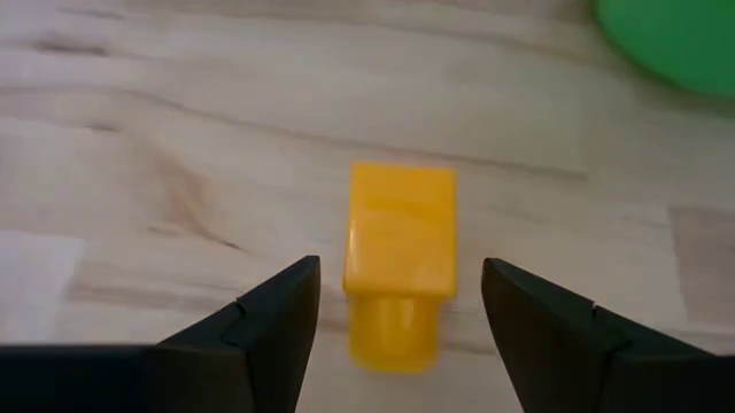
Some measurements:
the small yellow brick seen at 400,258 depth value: 4.2 inches
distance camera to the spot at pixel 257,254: 5.3 inches
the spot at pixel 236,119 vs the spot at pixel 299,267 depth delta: 2.2 inches
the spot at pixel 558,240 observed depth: 5.5 inches
